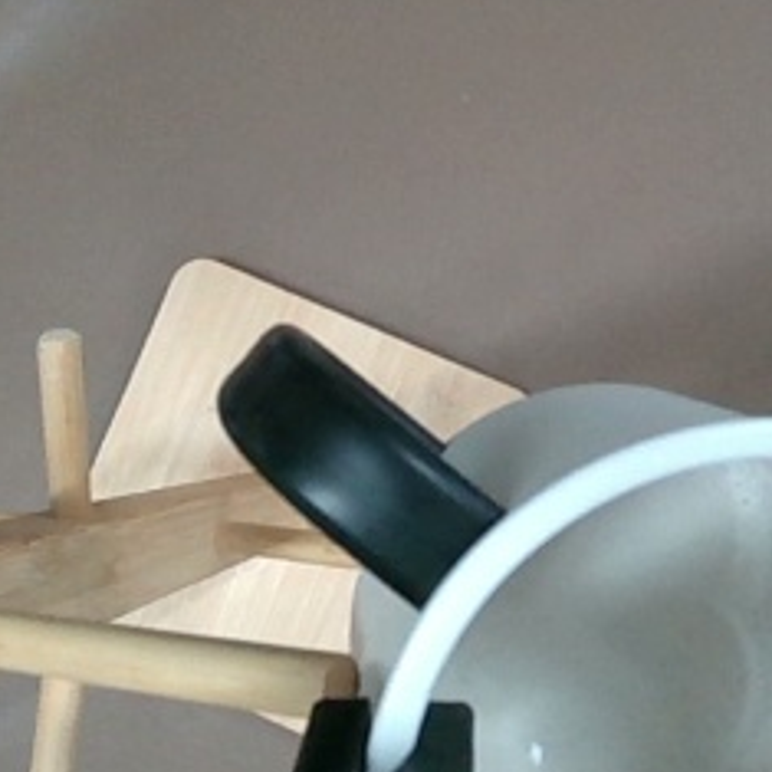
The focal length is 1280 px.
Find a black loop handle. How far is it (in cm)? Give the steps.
Location: (366, 471)
Endpoints: (306, 513), (395, 408)
Apparent size = √((395 - 306)² + (513 - 408)²) = 138 px
Physical size ≈ 1.7 cm
Distance from the camera = focal length × physical size / apparent size = 1280 × 1.7 / 138 = 15.8 cm
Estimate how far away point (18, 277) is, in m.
0.542
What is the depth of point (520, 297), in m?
0.523
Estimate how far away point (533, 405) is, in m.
0.241
